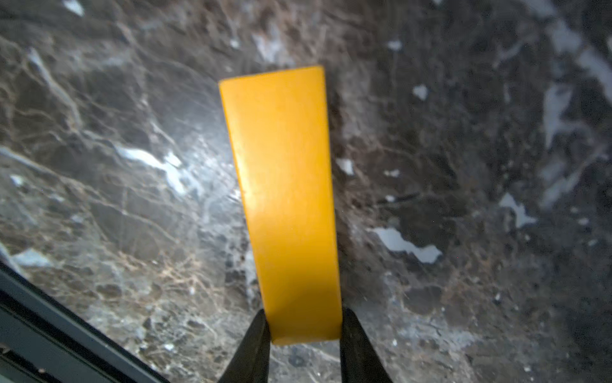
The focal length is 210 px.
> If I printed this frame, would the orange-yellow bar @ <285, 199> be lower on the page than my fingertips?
No
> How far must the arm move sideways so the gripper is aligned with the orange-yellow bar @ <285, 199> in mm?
Left 6 mm
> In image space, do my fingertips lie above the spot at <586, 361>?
Yes
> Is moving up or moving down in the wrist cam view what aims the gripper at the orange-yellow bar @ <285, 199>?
Up
